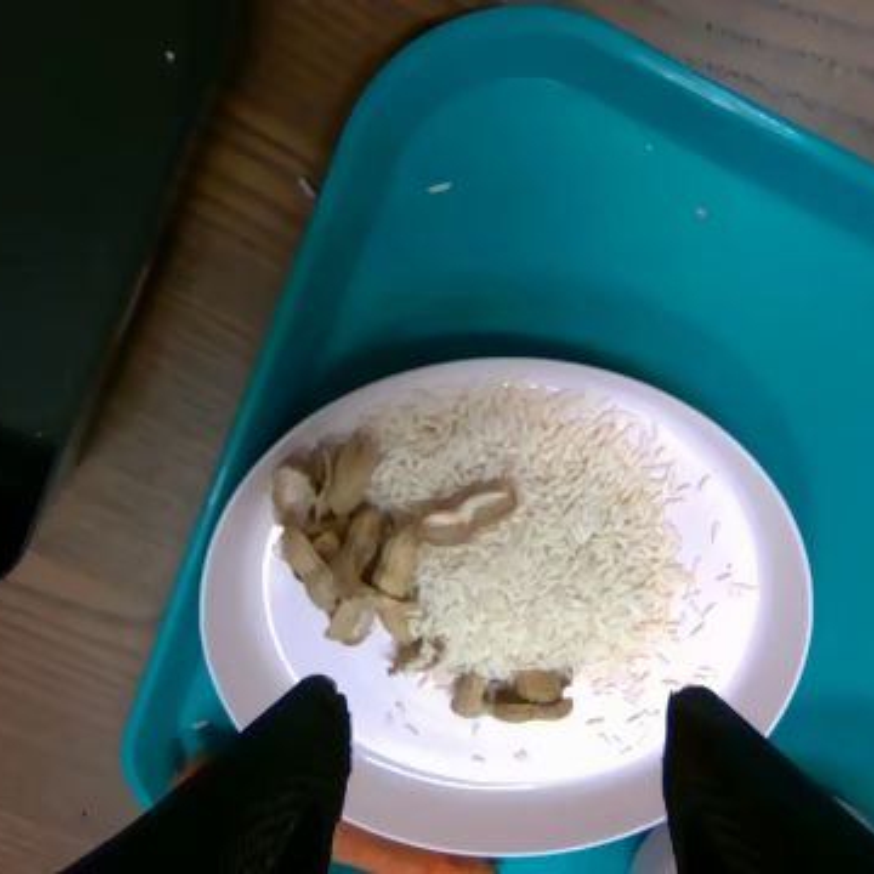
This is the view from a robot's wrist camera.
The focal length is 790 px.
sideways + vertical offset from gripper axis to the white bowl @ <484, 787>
0.9 centimetres to the left, then 16.7 centimetres down.
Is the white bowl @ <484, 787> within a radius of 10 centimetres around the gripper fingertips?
Nope.
